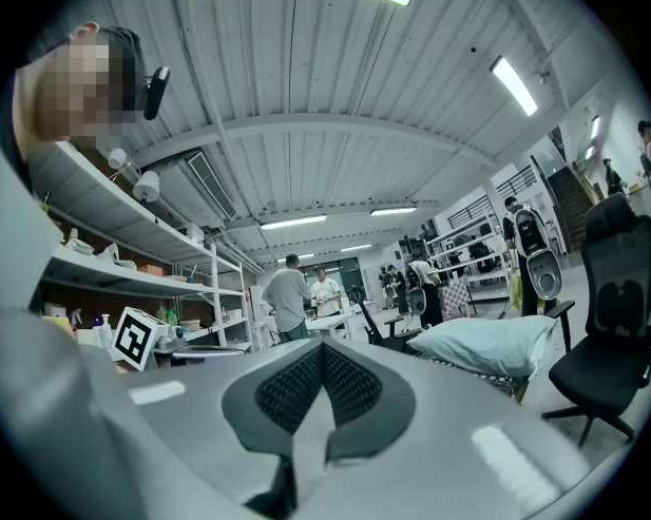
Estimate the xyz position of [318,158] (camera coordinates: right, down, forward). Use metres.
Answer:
(-0.099, -1.396, 1.974)

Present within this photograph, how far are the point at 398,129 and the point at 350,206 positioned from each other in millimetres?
1965

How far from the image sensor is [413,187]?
10.040 feet

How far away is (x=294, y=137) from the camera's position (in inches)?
61.87

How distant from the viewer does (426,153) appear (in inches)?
82.00

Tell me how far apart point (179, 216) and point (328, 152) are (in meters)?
2.213

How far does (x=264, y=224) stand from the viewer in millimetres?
2608

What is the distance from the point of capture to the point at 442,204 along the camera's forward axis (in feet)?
12.440

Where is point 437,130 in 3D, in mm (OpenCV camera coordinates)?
(1595, -1847, 1610)

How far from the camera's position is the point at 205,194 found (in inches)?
67.80

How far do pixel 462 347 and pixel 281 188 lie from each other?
2.778m

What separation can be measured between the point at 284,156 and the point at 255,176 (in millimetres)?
527

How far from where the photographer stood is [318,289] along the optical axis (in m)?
2.707

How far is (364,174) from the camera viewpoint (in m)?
2.473

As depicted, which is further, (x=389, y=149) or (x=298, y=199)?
(x=298, y=199)

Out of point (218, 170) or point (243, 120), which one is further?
point (218, 170)

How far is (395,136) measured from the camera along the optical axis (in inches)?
60.82

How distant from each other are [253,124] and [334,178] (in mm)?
1553

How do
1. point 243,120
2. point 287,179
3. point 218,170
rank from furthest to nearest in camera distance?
1. point 287,179
2. point 218,170
3. point 243,120

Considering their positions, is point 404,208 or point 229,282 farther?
point 404,208

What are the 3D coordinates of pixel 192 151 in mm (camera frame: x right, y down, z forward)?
(-1362, -1120, 1151)

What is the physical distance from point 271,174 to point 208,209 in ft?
3.368

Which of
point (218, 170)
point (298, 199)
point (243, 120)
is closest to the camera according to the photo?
point (243, 120)
